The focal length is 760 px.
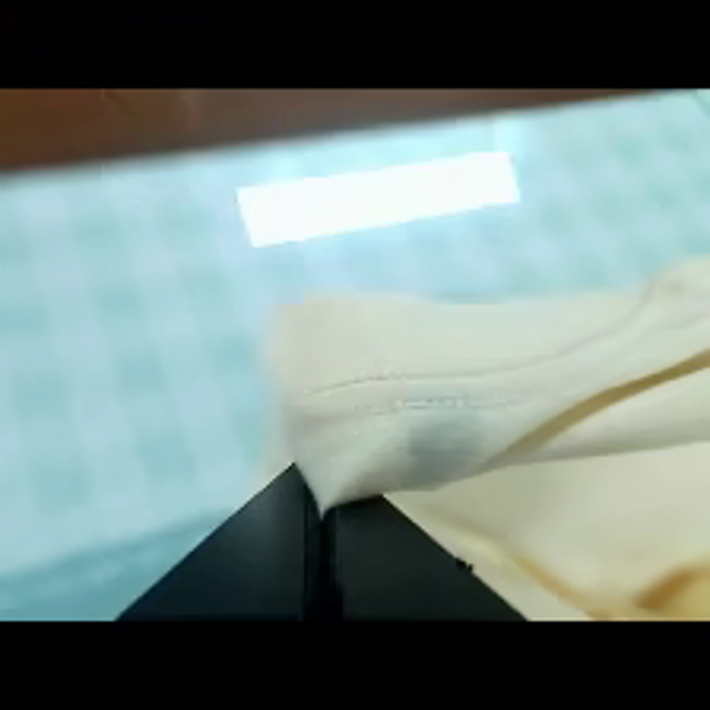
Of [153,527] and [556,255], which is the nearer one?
[153,527]

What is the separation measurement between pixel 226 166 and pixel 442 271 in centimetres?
22.9

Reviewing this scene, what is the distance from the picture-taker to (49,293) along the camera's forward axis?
638 millimetres

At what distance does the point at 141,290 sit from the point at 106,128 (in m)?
0.18

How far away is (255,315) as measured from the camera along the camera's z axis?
0.66 m

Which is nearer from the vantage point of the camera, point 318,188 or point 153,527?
point 153,527

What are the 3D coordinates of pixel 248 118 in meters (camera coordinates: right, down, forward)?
(-0.083, -0.250, 0.765)

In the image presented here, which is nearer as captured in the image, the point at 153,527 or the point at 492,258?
the point at 153,527

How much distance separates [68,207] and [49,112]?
11.1 centimetres

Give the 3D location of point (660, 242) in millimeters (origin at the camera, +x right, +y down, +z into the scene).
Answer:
(347, -132, 802)

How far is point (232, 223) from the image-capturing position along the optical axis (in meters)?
0.71

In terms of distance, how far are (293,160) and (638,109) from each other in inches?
17.11

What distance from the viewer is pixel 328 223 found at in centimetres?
72.7

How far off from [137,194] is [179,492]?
0.28 metres

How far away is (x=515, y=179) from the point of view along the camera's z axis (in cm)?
80.0

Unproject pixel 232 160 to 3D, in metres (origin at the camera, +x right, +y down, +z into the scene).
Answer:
(-0.095, -0.200, 0.736)

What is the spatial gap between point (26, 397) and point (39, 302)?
9.0cm

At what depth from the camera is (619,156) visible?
84.9 cm

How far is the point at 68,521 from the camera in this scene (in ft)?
1.79

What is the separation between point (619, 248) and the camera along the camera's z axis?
30.93 inches

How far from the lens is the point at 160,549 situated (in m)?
0.55
